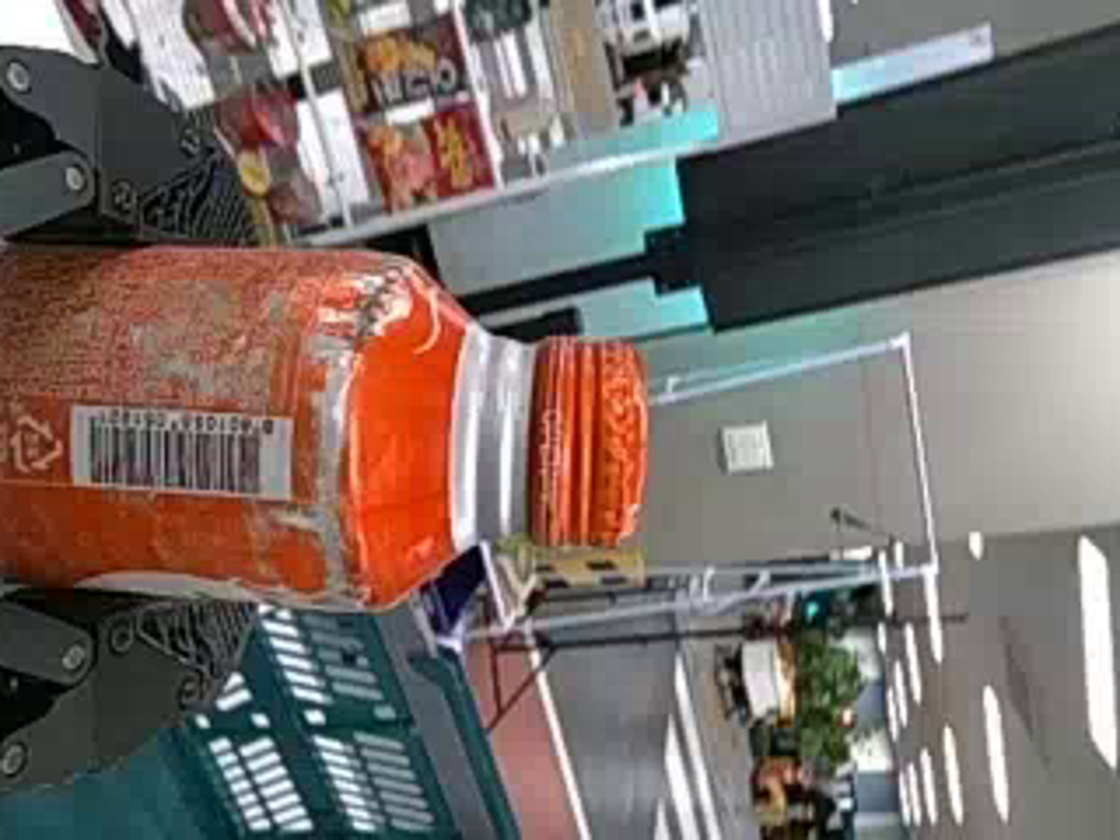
Which way across the photo must the orange cap at 589,414 be dragged so that it reaches the barcode? Pick right or left.
1: left
2: right
1

The orange cap at 589,414 is where the orange bottle has to end up. Which way does it move, left or right?
1: right
2: left
1

Is the orange cap at 589,414 wider than 3 centimeters in width?
1: No
2: Yes
1

